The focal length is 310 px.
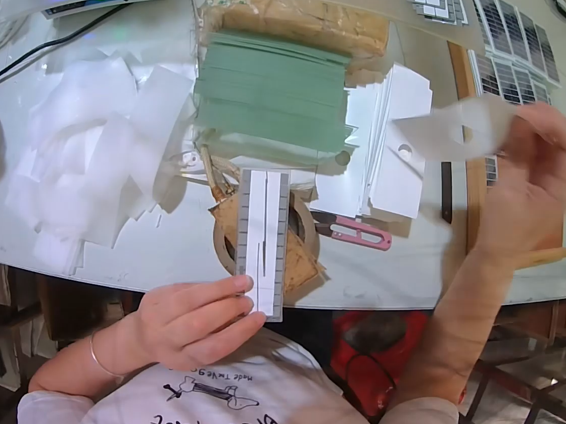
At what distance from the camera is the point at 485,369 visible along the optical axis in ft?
2.66

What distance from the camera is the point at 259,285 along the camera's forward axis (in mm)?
261

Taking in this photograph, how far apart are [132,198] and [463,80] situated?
17.33 inches

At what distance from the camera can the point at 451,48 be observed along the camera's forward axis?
36.4 centimetres

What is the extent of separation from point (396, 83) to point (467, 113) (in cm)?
12.4

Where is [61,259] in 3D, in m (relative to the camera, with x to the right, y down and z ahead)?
(-0.237, 0.049, 0.268)

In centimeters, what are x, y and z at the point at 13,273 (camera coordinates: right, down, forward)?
(-70.9, 15.4, 57.1)

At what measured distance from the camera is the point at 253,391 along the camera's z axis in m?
0.28

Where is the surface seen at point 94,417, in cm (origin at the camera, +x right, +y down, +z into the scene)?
(-19.1, 20.7, 21.8)

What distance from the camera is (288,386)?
296 mm

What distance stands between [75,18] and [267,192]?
1.102 feet

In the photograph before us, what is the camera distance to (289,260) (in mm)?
269

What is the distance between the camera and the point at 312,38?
0.26 metres

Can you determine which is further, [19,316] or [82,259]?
[19,316]

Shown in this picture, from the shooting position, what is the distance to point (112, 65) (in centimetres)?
26.0

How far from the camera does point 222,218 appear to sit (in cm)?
25.9

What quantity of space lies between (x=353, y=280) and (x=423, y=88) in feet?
0.74

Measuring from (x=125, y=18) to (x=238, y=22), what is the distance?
15.3 centimetres

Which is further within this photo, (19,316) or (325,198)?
(19,316)

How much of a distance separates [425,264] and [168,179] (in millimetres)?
310
